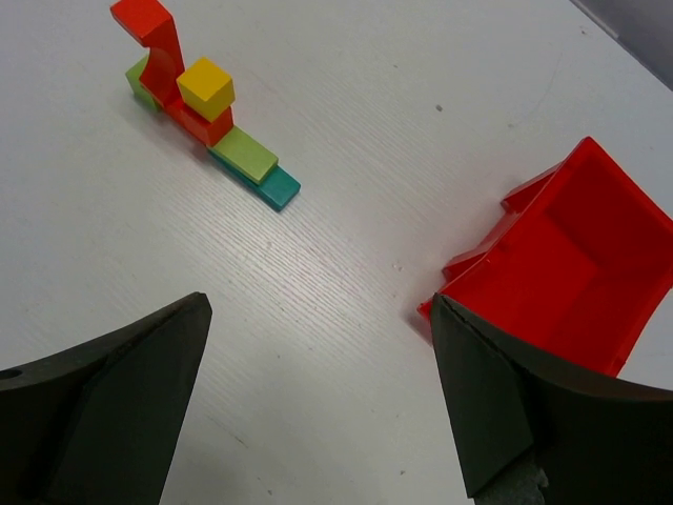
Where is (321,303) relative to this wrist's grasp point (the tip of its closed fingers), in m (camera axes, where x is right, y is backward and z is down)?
(-0.006, -0.172, 0.018)

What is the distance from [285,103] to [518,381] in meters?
0.32

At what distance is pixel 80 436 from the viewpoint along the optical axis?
0.248 feet

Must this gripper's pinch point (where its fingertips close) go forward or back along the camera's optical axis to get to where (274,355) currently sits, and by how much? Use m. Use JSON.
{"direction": "forward", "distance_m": 0.157}

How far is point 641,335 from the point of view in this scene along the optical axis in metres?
0.38

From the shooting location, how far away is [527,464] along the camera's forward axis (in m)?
0.08

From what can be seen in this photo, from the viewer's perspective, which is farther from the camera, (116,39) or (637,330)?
(116,39)

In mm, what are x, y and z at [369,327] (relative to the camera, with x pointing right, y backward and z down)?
(26, -325, 54)

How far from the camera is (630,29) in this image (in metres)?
0.46

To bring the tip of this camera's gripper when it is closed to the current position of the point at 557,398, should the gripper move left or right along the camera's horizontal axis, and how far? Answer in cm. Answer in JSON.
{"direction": "right", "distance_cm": 4.2}

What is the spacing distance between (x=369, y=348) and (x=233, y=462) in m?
0.13

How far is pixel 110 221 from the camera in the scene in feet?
0.99

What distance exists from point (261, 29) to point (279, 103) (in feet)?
0.23

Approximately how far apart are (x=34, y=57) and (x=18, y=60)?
0.01m

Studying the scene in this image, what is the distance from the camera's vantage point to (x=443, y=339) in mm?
135

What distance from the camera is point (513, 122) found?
39.2 cm

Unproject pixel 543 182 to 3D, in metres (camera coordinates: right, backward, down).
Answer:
(0.161, -0.319, -0.060)

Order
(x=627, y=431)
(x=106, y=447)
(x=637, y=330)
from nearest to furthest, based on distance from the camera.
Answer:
(x=627, y=431) → (x=106, y=447) → (x=637, y=330)

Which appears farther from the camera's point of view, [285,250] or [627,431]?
[285,250]

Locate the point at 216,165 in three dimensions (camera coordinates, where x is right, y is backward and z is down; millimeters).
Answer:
(-96, -326, -74)

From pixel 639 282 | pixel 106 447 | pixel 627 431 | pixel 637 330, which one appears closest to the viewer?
pixel 627 431

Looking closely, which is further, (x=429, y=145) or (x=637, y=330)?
(x=429, y=145)

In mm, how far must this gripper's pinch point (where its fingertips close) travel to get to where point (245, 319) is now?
172

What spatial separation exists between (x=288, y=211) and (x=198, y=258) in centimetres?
7.8

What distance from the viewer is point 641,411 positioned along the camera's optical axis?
48mm

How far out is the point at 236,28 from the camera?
0.35 m

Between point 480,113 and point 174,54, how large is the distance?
0.27m
